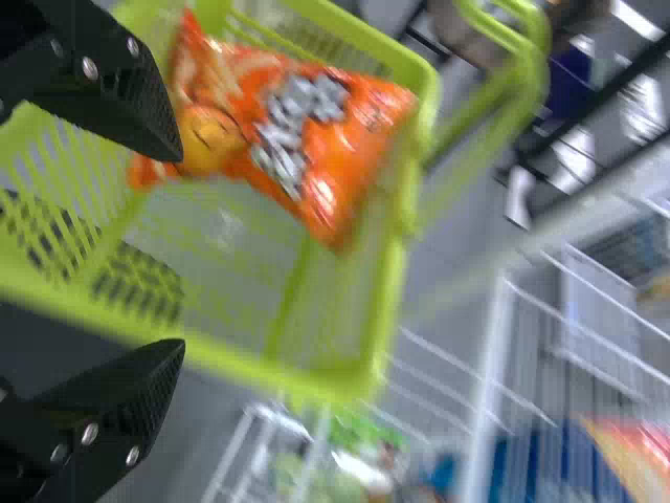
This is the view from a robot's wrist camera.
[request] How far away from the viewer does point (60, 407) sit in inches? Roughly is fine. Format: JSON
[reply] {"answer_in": 4}
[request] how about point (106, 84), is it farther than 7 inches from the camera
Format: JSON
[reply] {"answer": false}
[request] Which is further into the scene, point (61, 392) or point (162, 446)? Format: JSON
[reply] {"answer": "point (162, 446)"}
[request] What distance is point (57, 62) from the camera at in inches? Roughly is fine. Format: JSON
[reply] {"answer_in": 4}
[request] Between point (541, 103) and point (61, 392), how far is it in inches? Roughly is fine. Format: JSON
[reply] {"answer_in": 100}
